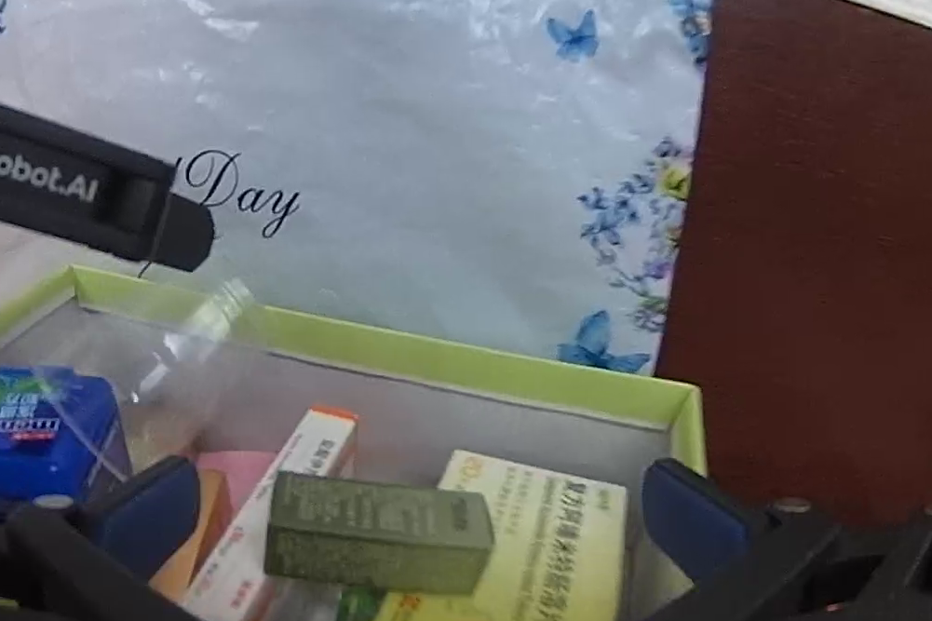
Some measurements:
what depth is the smaller green box located at <346, 533> at
Measure in millimeters. Roughly is fine. -> 171 mm
The smaller green box located at <346, 533>: how long? Measure in millimeters. Roughly is fine. -> 59 mm
